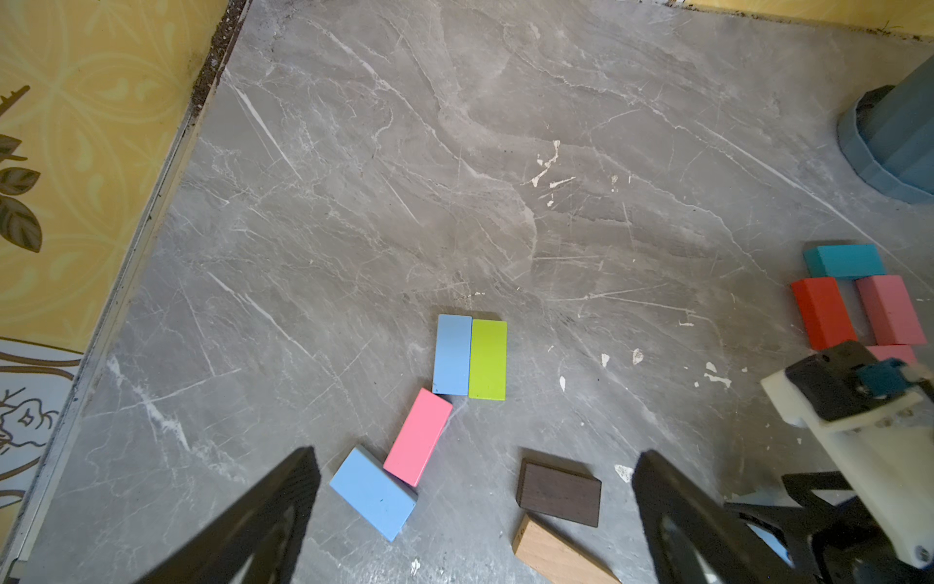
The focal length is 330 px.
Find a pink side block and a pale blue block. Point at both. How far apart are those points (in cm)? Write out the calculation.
Pink side block: at (406, 461), depth ≈ 24.5 cm
Pale blue block: at (374, 491), depth ≈ 23.9 cm
Offset across the image ≈ 2.9 cm
Depth offset = 24.5 - 23.9 = 0.6 cm
Straight-line distance = sqrt(offset across the image^2 + depth offset^2) = sqrt(2.9^2 + 0.6^2) = 3.0 cm
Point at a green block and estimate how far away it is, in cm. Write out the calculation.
Position in the image: (488, 335)
Opposite edges: (470, 358), (506, 360)
Size in the image = sqrt((506 - 470)^2 + (360 - 358)^2) = 36 px
True size ≈ 2.9 cm
Depth = focal length * true size / size in the image = 330 * 2.9 / 36 = 26.6 cm
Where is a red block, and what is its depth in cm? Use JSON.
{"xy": [822, 307], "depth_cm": 29.8}
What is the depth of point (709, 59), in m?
0.40
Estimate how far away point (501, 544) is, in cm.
24.6
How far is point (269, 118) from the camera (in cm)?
34.1
